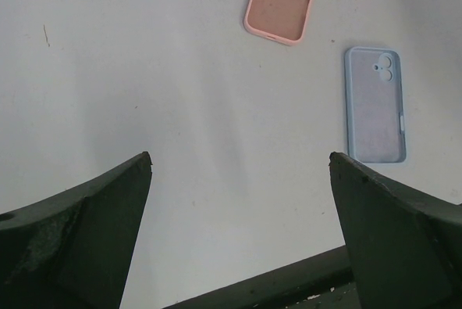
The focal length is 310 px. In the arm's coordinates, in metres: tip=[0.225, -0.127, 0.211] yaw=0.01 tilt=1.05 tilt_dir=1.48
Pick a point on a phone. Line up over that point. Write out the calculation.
Phone: pixel (279, 5)
Going straight down, the gripper lands at: (210, 167)
Offset right in the image ≈ 0.084 m
Offset up in the image ≈ 0.200 m
Image right, in the arm's axes = (cos(yaw), sin(yaw)) = (cos(0.01), sin(0.01)) = (1.000, 0.010)
Image up, in the arm's axes = (-sin(yaw), cos(yaw)) = (-0.010, 1.000)
Move = offset right × image right + offset up × image up = 0.084 × (1.000, 0.010) + 0.200 × (-0.010, 1.000) = (0.082, 0.201) m
Target = tip + move = (0.225, -0.127) + (0.082, 0.201) = (0.307, 0.074) m
Length of the move = √(0.082² + 0.201²) = 0.217 m
Lined up to begin with (within 0.02 m)? 0.217 ≥ 0.02, so no
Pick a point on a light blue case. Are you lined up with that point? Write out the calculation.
Light blue case: pixel (374, 103)
Going straight down, the gripper lands at: (210, 167)
Offset right in the image ≈ 0.212 m
Offset up in the image ≈ 0.081 m
Image right, in the arm's axes = (cos(yaw), sin(yaw)) = (cos(0.01), sin(0.01)) = (1.000, 0.010)
Image up, in the arm's axes = (-sin(yaw), cos(yaw)) = (-0.010, 1.000)
Move = offset right × image right + offset up × image up = 0.212 × (1.000, 0.010) + 0.081 × (-0.010, 1.000) = (0.211, 0.083) m
Target = tip + move = (0.225, -0.127) + (0.211, 0.083) = (0.436, -0.044) m
Length of the move = √(0.211² + 0.083²) = 0.227 m
Lined up (within 0.02 m)? 0.227 ≥ 0.02, so no
